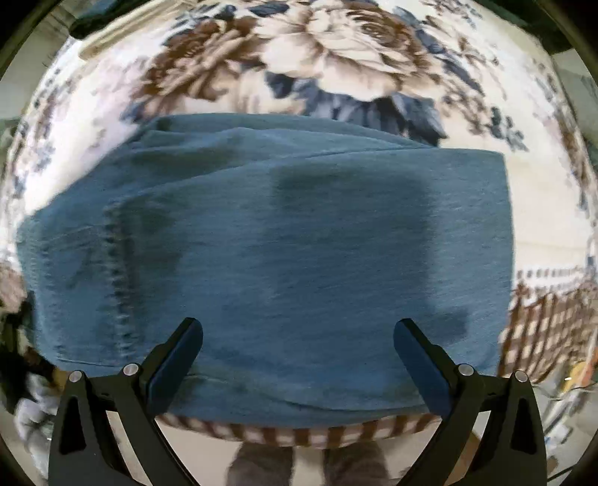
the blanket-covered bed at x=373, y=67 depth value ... 159 mm.
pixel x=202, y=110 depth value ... 172 mm.
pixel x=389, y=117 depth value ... 160 mm.
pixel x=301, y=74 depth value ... 166 mm.
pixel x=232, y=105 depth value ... 170 mm.
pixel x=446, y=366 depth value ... 67 mm.
